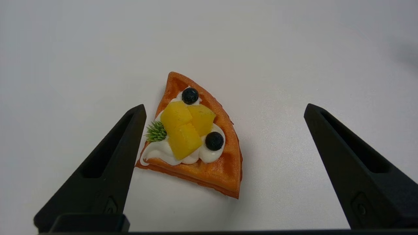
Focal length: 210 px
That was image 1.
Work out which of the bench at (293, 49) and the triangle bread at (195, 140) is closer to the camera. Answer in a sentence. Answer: Of the bench at (293, 49) and the triangle bread at (195, 140), nearest the camera position is the triangle bread.
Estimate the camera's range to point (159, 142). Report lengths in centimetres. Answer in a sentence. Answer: The depth at point (159, 142) is 15.4 cm.
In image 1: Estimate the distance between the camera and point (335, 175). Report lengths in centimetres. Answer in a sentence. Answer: In camera coordinates, point (335, 175) has a depth of 9.3 cm.
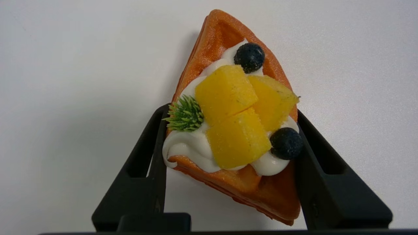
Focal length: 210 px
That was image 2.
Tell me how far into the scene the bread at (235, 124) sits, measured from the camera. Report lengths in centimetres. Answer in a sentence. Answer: The estimated depth of the bread at (235, 124) from the camera is 7.9 cm.
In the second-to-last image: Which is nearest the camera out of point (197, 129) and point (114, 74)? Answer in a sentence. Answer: Weighing point (197, 129) against point (114, 74) for camera distance, the nearer is point (197, 129).
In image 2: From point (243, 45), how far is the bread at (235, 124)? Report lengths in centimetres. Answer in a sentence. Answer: The real-world distance between point (243, 45) and the bread at (235, 124) is approximately 3.6 cm.
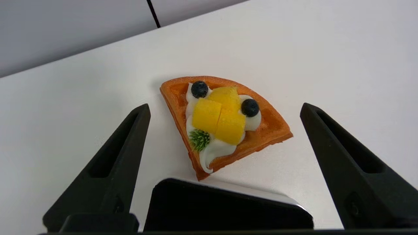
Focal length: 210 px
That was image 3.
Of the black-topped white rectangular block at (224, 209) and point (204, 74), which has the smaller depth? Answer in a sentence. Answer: Looking at the black-topped white rectangular block at (224, 209) and point (204, 74), what sits nearer the lens is the black-topped white rectangular block at (224, 209).
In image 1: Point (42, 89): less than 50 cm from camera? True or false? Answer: true
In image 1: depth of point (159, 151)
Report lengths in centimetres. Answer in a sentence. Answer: Judging by eye, point (159, 151) is 15.7 cm from the camera.
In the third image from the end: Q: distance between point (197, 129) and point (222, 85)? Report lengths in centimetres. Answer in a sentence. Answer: Measured point to point, point (197, 129) and point (222, 85) are 7.6 cm apart.
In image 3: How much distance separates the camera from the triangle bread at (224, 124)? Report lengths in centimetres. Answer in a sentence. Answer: From where the picture was taken, the triangle bread at (224, 124) is about 15.2 cm away.
